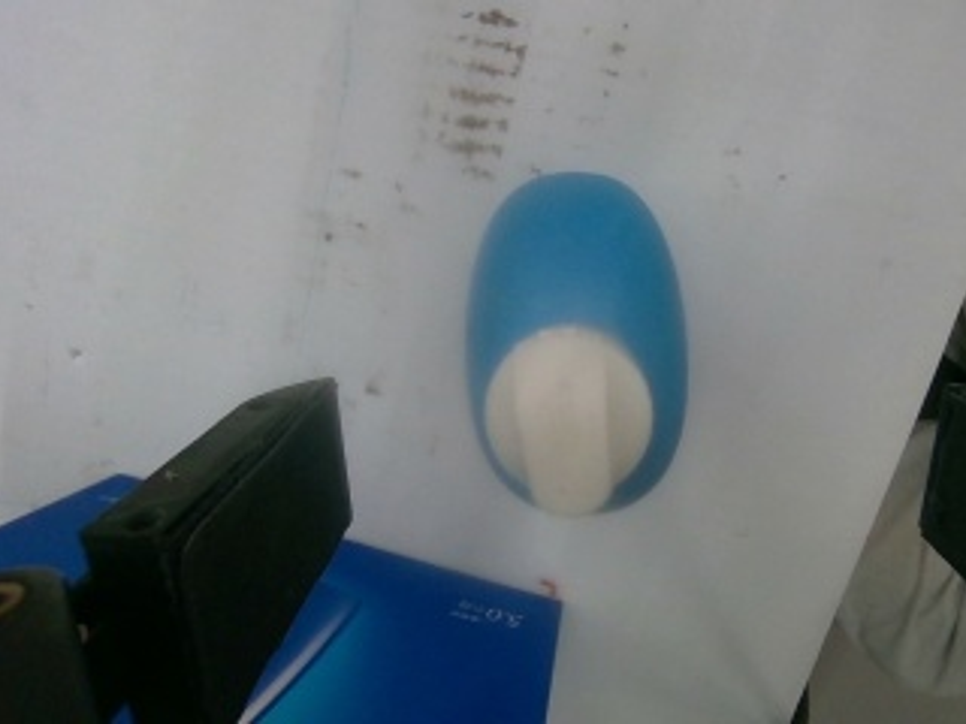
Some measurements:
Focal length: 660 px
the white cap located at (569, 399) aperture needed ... 1.3 inches
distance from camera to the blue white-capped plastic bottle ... 5.1 inches
